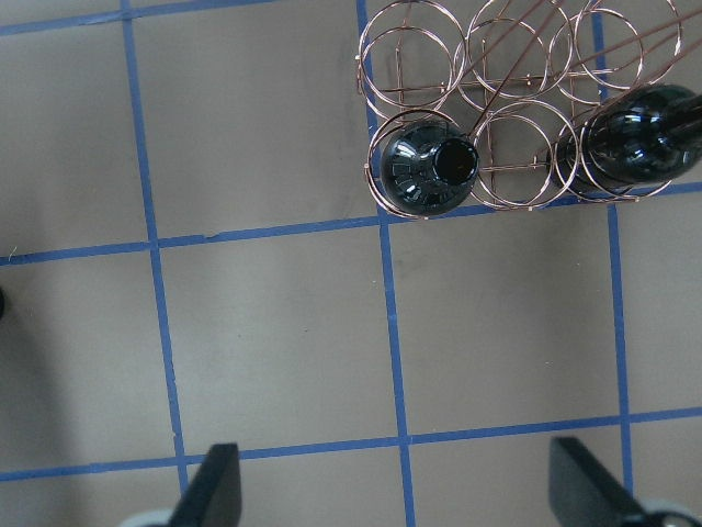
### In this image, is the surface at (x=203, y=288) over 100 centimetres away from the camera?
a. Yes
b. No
b.

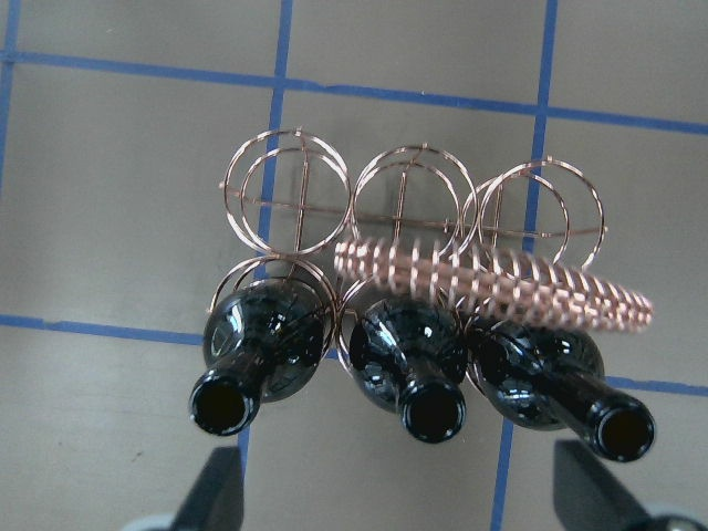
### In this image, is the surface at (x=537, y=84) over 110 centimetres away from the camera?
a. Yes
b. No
b.

